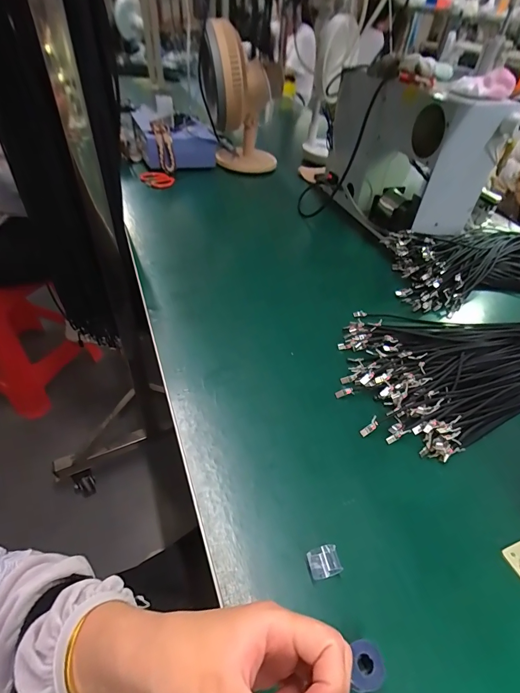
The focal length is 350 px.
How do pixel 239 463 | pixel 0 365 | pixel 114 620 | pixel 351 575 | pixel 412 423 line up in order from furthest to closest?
pixel 0 365 > pixel 412 423 > pixel 239 463 > pixel 351 575 > pixel 114 620

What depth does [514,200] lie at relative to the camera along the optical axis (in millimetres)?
922

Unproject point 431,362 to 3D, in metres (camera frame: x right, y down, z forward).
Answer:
(0.249, 0.024, 0.500)

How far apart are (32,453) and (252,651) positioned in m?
1.44

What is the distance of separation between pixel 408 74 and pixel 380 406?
2.304 feet

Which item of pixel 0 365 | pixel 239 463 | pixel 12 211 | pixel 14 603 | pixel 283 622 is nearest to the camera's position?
pixel 283 622

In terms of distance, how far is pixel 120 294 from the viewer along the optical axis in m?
1.16

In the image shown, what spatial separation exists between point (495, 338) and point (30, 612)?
2.155ft

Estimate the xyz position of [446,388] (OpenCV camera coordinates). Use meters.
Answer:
(0.255, 0.058, 0.469)

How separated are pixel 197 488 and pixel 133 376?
3.435ft

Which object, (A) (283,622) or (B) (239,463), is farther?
(B) (239,463)

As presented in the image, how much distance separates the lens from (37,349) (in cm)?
152.9

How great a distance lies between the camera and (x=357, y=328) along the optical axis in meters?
0.57

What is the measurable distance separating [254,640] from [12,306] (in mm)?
1141

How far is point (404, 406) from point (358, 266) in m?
0.47

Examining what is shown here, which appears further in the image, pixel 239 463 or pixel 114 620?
pixel 239 463

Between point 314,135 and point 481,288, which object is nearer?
point 481,288

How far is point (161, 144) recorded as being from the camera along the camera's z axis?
3.163ft

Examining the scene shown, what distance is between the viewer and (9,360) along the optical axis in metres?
1.16

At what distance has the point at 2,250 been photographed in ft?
3.14

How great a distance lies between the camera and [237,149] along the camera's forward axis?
1.16m

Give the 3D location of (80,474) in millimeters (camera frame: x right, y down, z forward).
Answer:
(-523, 375, 1025)

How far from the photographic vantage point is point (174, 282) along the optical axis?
681 millimetres
